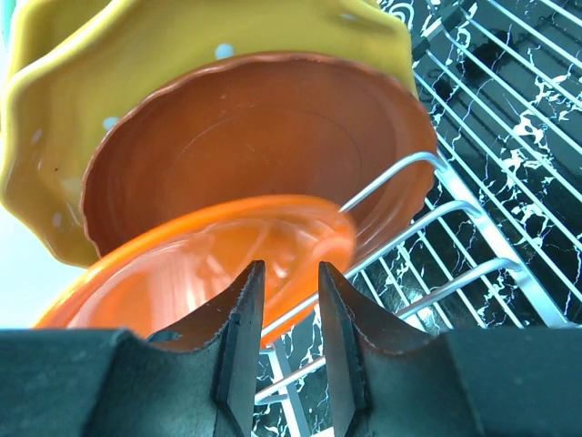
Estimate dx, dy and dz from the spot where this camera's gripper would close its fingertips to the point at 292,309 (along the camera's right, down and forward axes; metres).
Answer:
(0.001, 0.025, 0.033)

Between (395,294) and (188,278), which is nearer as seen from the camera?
(188,278)

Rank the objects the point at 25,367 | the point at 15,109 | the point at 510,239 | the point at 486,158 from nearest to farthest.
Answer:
the point at 25,367, the point at 15,109, the point at 510,239, the point at 486,158

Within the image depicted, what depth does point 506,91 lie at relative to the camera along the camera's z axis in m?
0.366

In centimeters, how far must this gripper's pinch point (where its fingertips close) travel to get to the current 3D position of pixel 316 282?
2.9

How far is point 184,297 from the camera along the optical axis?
0.152m

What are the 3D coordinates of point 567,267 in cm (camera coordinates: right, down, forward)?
(23.6, 3.9, 30.4)

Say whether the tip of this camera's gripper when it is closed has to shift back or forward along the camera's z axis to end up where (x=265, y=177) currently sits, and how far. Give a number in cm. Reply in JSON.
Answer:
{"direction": "forward", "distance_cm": 3.2}

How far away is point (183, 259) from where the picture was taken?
137 mm

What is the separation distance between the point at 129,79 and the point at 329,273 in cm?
9.7

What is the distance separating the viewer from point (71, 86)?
11.4 cm

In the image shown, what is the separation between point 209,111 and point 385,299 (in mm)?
319

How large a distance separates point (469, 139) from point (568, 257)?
0.148 meters

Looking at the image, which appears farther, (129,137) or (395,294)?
(395,294)

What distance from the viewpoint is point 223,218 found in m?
0.122

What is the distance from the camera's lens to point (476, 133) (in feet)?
1.230

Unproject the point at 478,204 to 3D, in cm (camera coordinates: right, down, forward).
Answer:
(18.6, -1.8, 35.7)

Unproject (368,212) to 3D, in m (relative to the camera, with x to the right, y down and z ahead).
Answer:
(0.041, -0.005, 0.198)

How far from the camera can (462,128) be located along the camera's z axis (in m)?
0.386

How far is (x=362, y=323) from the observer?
0.081 m

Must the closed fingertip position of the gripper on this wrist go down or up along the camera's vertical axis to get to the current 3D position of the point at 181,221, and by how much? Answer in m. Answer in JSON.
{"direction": "up", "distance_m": 0.020}

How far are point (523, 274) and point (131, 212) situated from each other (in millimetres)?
330

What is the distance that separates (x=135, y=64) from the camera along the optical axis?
119 mm

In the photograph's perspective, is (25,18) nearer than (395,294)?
Yes

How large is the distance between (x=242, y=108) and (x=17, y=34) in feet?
0.259

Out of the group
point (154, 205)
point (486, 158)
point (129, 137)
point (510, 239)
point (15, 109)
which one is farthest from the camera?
point (486, 158)

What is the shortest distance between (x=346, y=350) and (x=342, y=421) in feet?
0.073
